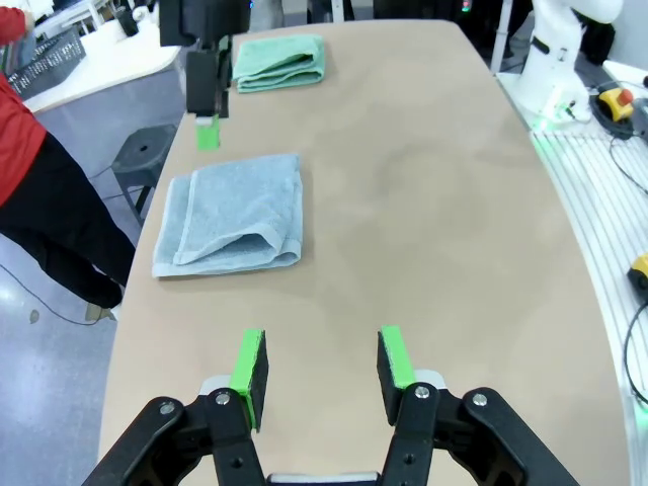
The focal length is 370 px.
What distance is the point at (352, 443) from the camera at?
0.316 metres
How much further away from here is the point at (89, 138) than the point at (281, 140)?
1.645 metres
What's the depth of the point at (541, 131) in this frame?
0.709 metres
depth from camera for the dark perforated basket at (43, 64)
0.817 metres
